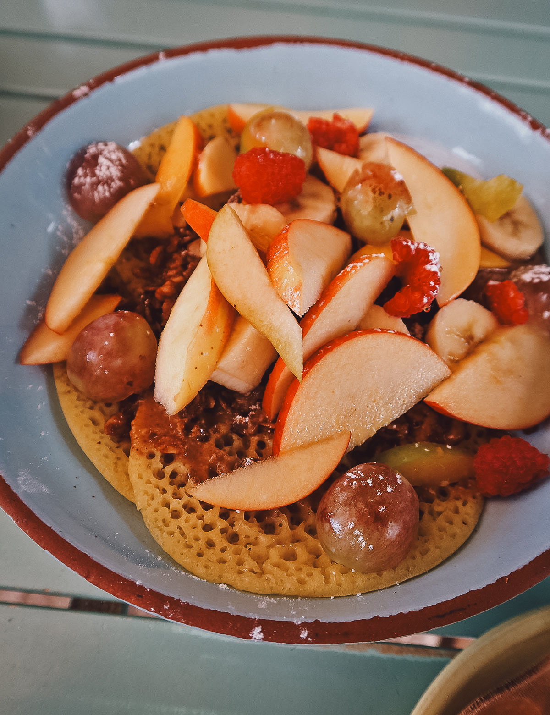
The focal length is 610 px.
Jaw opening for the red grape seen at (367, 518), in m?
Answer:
0.024 m
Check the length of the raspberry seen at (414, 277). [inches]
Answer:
0.8 in
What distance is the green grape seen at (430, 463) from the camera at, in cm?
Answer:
16.4 cm
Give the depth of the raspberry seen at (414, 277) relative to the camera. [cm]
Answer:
16.4 cm
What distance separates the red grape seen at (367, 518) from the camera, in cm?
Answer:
14.3 cm
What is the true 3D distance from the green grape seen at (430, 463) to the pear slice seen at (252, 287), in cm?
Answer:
6.7 cm
